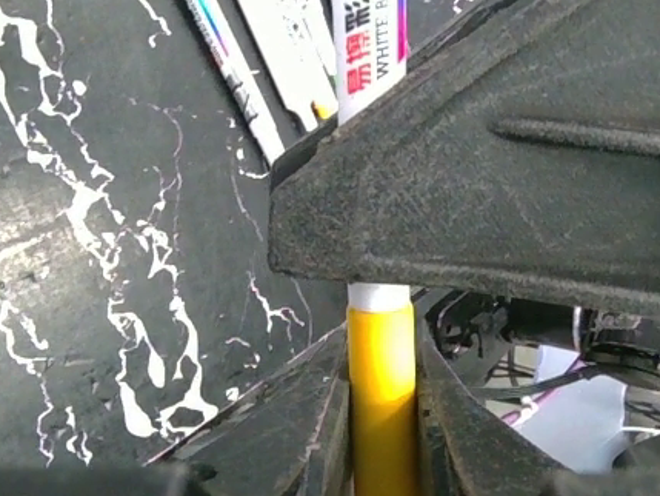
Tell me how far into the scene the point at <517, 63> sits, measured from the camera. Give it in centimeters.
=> 8.9 centimetres.
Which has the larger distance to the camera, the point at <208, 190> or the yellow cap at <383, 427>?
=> The point at <208, 190>.
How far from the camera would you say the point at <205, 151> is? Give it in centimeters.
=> 28.0 centimetres.
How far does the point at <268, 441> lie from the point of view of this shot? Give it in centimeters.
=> 8.9 centimetres.
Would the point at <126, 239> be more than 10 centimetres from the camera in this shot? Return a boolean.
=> True
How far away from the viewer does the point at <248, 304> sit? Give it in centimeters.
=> 30.4 centimetres.
